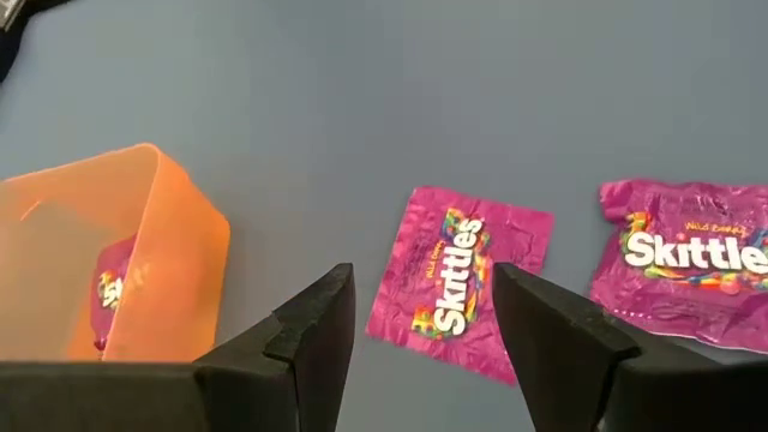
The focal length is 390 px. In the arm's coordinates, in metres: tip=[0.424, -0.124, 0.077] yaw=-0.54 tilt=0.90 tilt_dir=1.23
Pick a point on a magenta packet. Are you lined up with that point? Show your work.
Magenta packet: at (462, 279)
Where the gripper would land if lowered vertically: (453, 346)
Error right in the picture: about 0.007 m
Error up in the picture: about 0.030 m
Picture right, in the arm's axes = (cos(yaw), sin(yaw)) = (cos(-0.54), sin(-0.54)) = (0.858, -0.514)
Picture up, in the arm's axes = (-sin(yaw), cos(yaw)) = (0.514, 0.858)
Move = error right * picture right + error up * picture up = 0.007 * (0.858, -0.514) + 0.030 * (0.514, 0.858) = (0.021, 0.022) m
Target = tip + move = (0.424, -0.124) + (0.021, 0.022) = (0.445, -0.102) m
Distance to move = sqrt(0.021^2 + 0.022^2) = 0.030 m
Lined up (within 0.02 m)? 0.030 >= 0.02, so no
